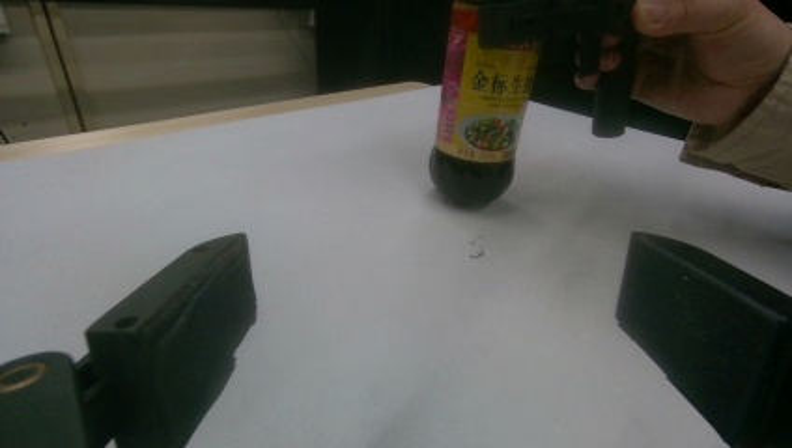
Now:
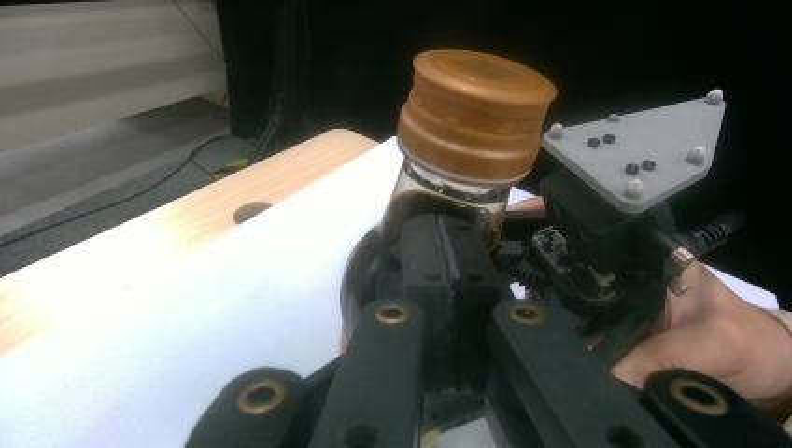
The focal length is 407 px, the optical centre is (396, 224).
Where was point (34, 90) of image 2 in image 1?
[172, 91]
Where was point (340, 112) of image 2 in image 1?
hidden
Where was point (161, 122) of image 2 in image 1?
hidden
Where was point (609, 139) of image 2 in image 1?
out of view
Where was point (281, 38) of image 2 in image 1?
[366, 48]
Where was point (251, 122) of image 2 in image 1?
hidden
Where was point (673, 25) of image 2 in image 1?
out of view
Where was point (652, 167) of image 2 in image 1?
out of view
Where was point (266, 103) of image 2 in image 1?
hidden
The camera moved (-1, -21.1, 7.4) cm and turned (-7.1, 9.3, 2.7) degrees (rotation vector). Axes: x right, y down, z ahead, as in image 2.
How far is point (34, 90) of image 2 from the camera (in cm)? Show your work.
Same point in image 1: (172, 91)
Lens distortion: small
Corrected for the turn = (172, 91) rotated by (7.1, -9.3, -2.7) degrees = (52, 27)
Shift in y = 27 - 90 = -63 px
Pixels from centre = 27 - 224 = -197 px
Depth = (focal length * move down - pixels from centre * move ahead) / shift = (407 * (-21.1) - (-197) * 7.4) / (-63) = (-8587.7 - (-1457.8)) / (-63) = -7129.9 / (-63) = 113.2 cm
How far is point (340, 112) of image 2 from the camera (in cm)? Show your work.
Same point in image 1: hidden, so can't triangulate
Estimated depth ≈ 126.2 cm
